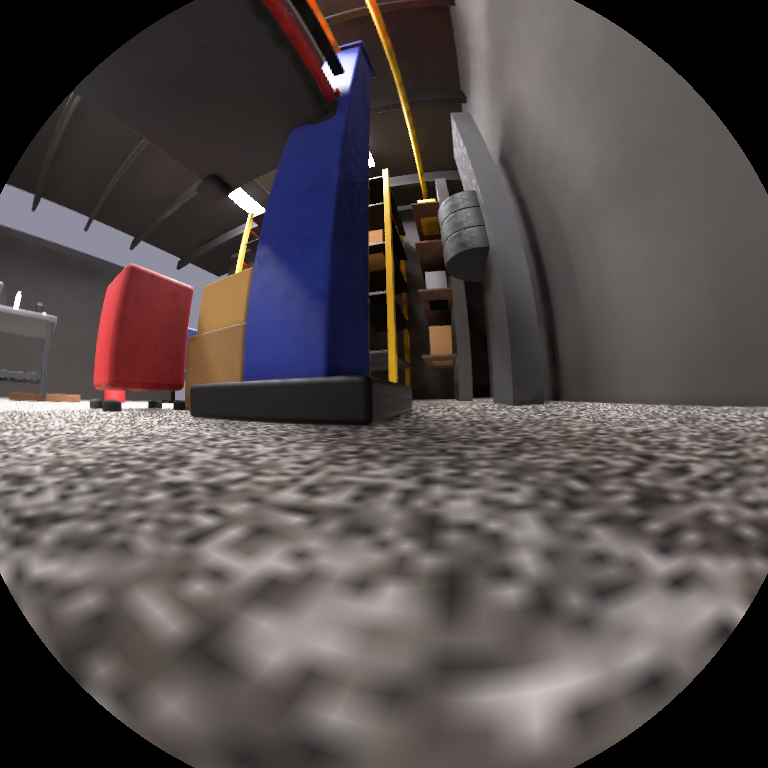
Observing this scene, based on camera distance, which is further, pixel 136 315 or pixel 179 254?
pixel 179 254

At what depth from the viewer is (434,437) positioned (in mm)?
399

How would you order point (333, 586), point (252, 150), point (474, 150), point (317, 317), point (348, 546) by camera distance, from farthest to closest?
point (474, 150), point (252, 150), point (317, 317), point (348, 546), point (333, 586)

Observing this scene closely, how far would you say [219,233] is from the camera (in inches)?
195.75

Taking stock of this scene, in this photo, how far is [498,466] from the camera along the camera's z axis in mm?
210

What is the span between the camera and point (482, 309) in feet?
14.461

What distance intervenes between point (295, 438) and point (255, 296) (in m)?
0.684

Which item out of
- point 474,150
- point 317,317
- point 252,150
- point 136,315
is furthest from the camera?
point 474,150

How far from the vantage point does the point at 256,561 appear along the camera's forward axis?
7.8 centimetres

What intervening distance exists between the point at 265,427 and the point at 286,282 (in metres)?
0.522

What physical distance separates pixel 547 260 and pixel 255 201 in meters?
5.755

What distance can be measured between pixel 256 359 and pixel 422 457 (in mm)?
751

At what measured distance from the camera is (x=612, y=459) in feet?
0.541

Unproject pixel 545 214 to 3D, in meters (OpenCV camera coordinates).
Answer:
(1.065, -1.118, 1.207)

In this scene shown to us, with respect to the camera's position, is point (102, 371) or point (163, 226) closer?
point (102, 371)

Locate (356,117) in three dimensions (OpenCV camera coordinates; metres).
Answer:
(-0.168, -1.632, 0.967)

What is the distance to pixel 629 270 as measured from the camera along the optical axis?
595 millimetres

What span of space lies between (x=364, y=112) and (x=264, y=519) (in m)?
2.286

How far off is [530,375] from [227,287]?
1.755 metres

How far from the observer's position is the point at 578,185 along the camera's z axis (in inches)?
28.84

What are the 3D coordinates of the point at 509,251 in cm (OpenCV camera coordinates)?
(73.3, -77.4, 124.7)

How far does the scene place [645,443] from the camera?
18.1 cm

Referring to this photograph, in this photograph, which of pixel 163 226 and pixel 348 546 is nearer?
pixel 348 546
